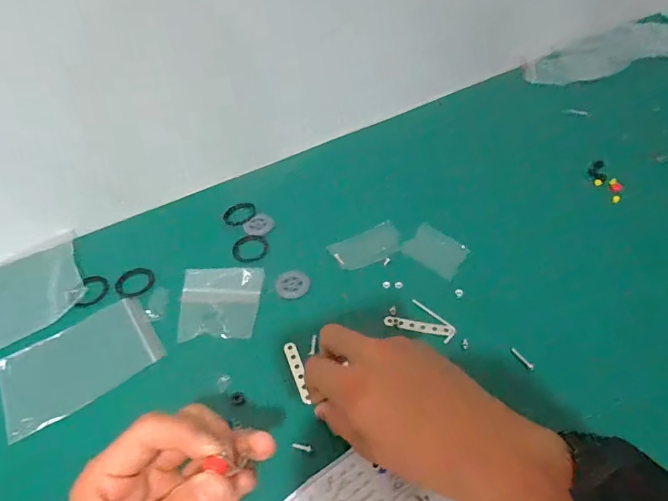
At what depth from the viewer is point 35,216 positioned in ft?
2.063

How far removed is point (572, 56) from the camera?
2.186 feet

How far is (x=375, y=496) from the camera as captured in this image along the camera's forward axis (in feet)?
1.021

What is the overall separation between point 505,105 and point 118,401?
663mm

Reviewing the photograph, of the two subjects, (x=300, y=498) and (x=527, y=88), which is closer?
(x=300, y=498)

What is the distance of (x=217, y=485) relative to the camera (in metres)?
0.193

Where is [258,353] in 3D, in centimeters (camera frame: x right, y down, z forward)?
(-6.6, 8.9, 39.5)

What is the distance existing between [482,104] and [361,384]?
592 mm

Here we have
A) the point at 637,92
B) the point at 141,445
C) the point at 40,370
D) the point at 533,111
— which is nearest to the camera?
the point at 141,445

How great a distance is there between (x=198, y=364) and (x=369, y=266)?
0.596 feet

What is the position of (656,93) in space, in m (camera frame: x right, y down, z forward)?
(0.438, -0.213, 0.618)

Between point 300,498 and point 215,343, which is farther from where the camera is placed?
point 215,343

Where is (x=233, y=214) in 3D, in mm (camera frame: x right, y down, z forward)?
(-114, -40, 513)

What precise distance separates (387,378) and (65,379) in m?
0.283

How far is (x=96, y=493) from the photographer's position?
21.8 cm

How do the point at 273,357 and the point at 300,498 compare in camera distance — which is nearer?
the point at 300,498

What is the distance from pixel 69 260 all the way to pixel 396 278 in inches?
13.32

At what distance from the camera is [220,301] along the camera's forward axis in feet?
1.397

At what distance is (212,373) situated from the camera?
381mm

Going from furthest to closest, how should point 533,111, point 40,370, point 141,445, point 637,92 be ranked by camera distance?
point 533,111
point 637,92
point 40,370
point 141,445

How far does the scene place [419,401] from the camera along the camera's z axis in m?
0.270

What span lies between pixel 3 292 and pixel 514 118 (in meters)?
0.709

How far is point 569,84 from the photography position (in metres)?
0.674
